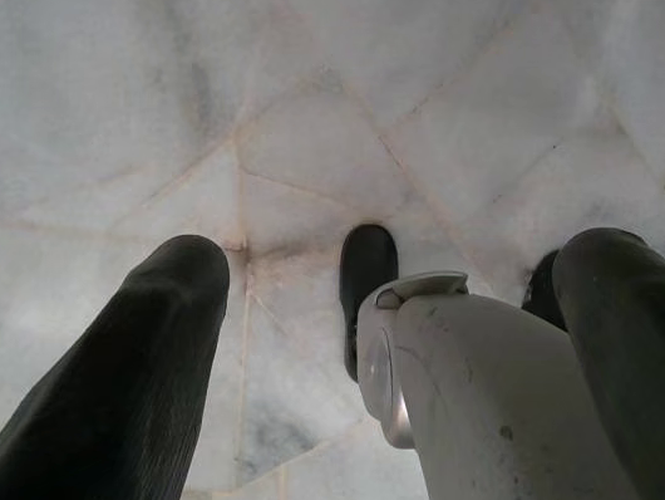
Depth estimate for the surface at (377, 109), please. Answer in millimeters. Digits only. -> 577
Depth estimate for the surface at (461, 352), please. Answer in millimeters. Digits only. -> 173
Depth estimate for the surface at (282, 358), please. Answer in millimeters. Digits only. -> 613
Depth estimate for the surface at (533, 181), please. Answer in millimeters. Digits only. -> 588
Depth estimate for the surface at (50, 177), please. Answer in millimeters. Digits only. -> 596
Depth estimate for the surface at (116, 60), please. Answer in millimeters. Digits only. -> 576
